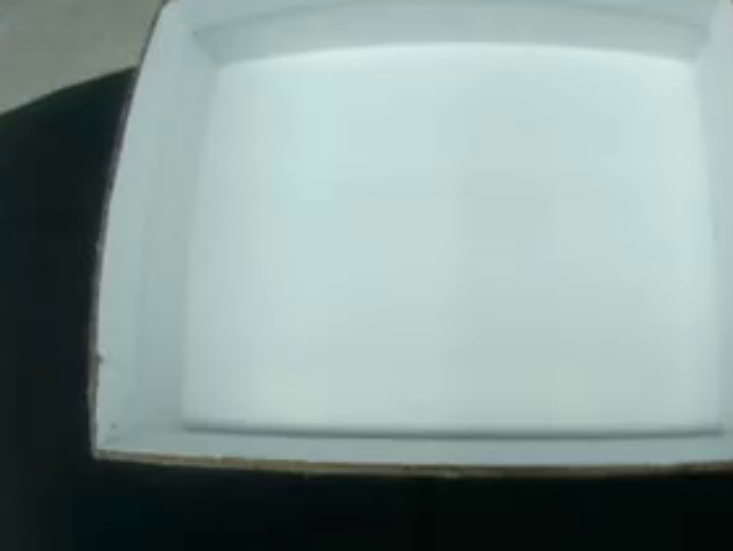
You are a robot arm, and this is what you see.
Operator: Give me the range from the camera to the shoebox seen at [147, 233].
Robot: 337mm.
Operator: how far is the shoebox seen at [147, 233] from the surface at [676, 11] in real life
Robot: 372mm.
Operator: If you measured from the camera, would the surface at [131, 359] or the surface at [496, 71] be closer?
Robot: The surface at [131, 359].
Operator: Would the surface at [713, 481] be farther from the viewpoint than the surface at [499, 77]?
Robot: No.
Operator: Where along the depth axis is the surface at [280, 280], counting from the camera?
Robot: 374mm.
